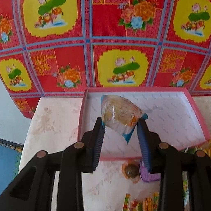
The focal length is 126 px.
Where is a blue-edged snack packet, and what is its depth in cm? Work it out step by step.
Location: (118, 113)
Opposite edges: (109, 127), (129, 101)
Span in pixels = sqrt((129 - 109)^2 + (127 - 101)^2) = 33 px
True span ≈ 3.4 cm
Distance = focal length * true span / span in pixels = 126 * 3.4 / 33 = 13.0 cm
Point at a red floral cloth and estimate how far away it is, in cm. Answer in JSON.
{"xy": [125, 10], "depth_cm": 19.3}
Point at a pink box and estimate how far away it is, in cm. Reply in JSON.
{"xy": [197, 111], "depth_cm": 27.7}
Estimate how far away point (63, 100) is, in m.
0.310
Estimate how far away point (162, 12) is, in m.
0.197
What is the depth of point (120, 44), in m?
0.240
